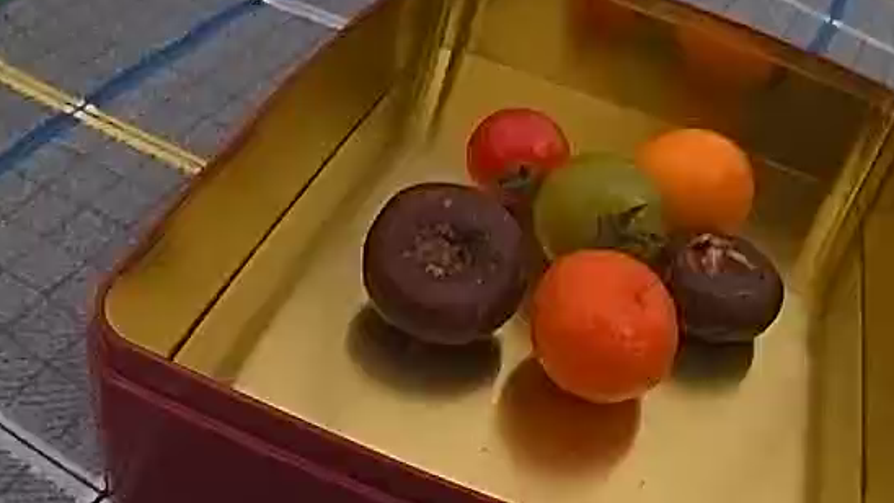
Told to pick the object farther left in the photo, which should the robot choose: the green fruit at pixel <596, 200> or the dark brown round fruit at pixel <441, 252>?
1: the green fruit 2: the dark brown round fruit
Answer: 2
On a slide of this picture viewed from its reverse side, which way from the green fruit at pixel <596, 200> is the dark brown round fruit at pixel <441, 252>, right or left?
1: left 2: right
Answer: 2
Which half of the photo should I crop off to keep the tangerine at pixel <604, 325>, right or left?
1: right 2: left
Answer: 2
